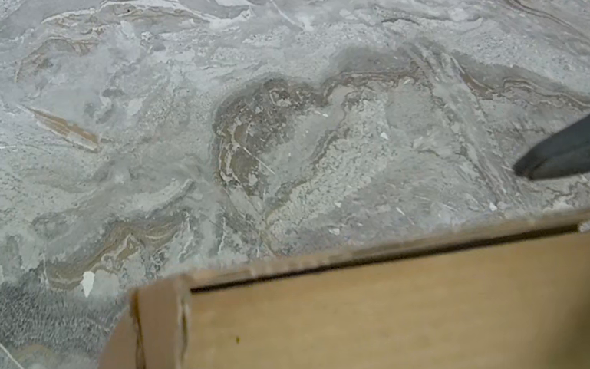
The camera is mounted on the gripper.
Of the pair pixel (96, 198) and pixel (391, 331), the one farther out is pixel (96, 198).
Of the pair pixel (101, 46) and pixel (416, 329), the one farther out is pixel (101, 46).
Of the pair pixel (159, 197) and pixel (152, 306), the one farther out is pixel (159, 197).
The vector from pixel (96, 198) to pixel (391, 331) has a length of 20.0 centimeters.
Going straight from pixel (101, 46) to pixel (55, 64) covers 3.6 centimeters.
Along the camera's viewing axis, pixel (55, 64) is 31.5 centimeters out.
